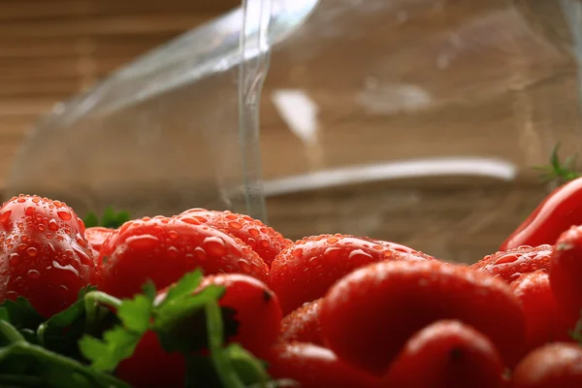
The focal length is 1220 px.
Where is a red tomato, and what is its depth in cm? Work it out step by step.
Pixel: (412, 307)
Opposite edges: (319, 314), (519, 305)
Size in pixels = √((519 - 319)² + (314 - 305)²) = 200 px
True size ≈ 3.7 cm
Depth = focal length × true size / size in pixels = 1220 × 3.7 / 200 = 22.6 cm
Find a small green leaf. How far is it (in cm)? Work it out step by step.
Pixel: (109, 348)
Opposite edges: (84, 356), (141, 337)
Size in pixels = √((141 - 84)² + (356 - 337)²) = 60 px
True size ≈ 1.1 cm
Depth = focal length × true size / size in pixels = 1220 × 1.1 / 60 = 22.4 cm
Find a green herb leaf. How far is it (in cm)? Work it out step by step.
Pixel: (182, 287)
Opposite edges: (158, 307), (201, 273)
Size in pixels = √((201 - 158)² + (307 - 273)²) = 55 px
True size ≈ 1.0 cm
Depth = focal length × true size / size in pixels = 1220 × 1.0 / 55 = 22.2 cm
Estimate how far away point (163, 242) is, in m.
0.268
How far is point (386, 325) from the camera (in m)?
0.225
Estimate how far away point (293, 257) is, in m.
0.284
